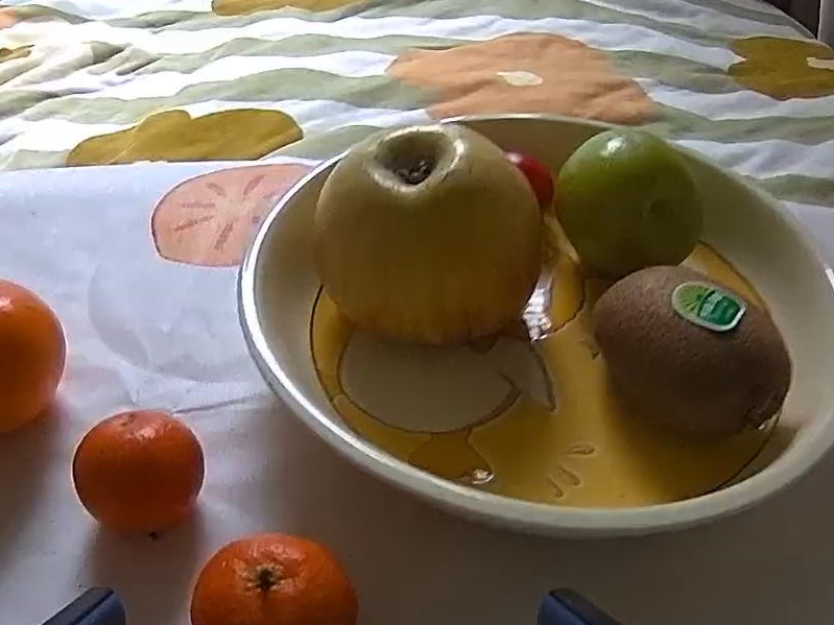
Is it the smaller green apple at column 627, row 202 or the cream bowl at column 826, row 401 that's farther from the camera? Format: JSON
Answer:
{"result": "smaller green apple"}
Estimate the true distance between the kiwi at column 691, row 369 and the small mandarin at column 272, row 608. Give it in cm. Format: JSON
Answer:
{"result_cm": 12.4}
Width across the large yellow pear at column 426, row 234, please. Give it in cm. Format: JSON
Answer:
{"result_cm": 6.9}
Is the large yellow pear at column 426, row 234 or the small mandarin at column 272, row 608 the nearer one? Format: JSON
Answer:
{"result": "small mandarin"}
In three-dimensional space, how far apart are the large yellow pear at column 426, row 234 and the smaller green apple at column 627, row 202? Give it in cm. Format: JSON
Answer:
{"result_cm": 7.8}
